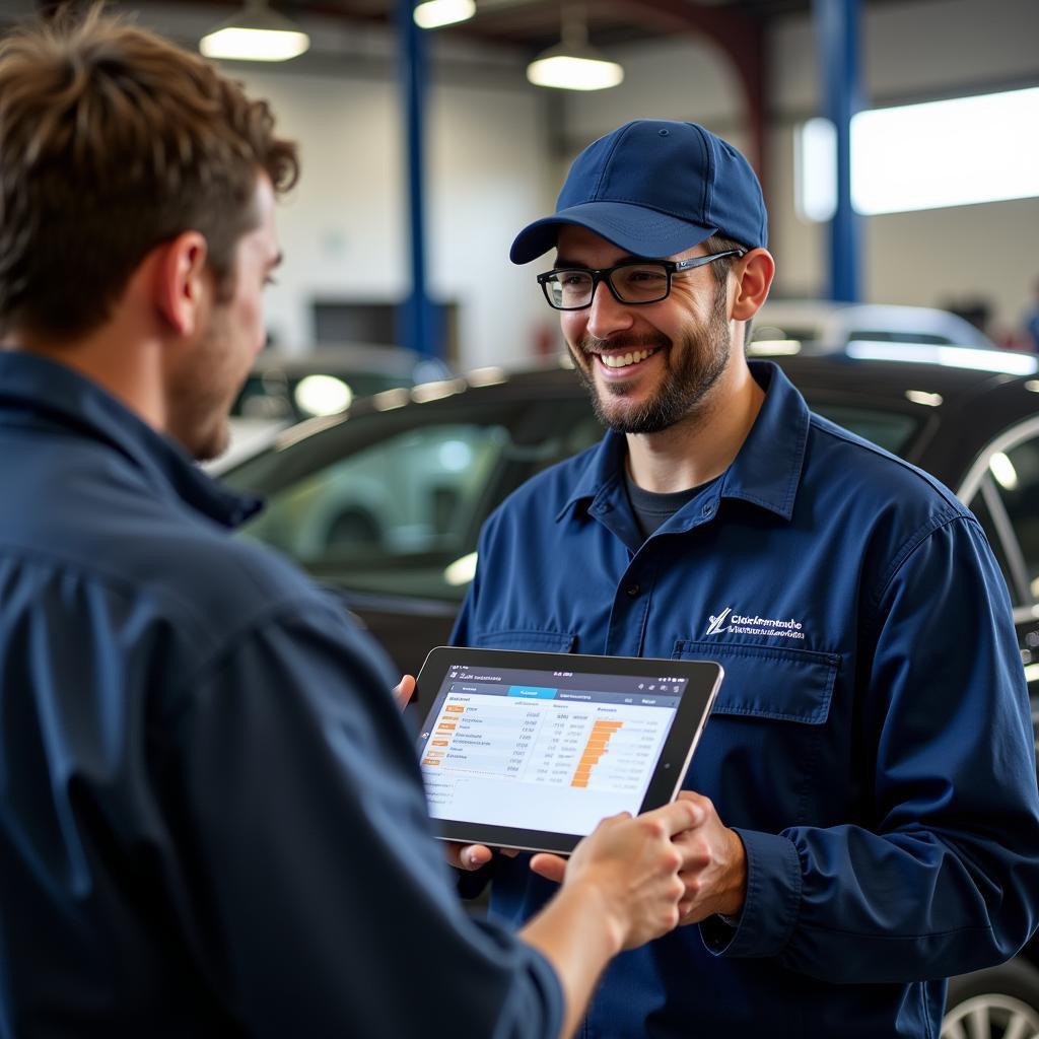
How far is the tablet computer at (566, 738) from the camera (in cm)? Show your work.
Opposite edges: (410, 715), (703, 731)
Actual span ≈ 32.3 cm
Apparent span = √((703 − 410)² + (731 − 715)²) = 293 px
Focal length ≈ 1480 px
Distance from the camera = focal length × actual span ÷ apparent span = 1480 × 32.3 ÷ 293 = 163.2 cm
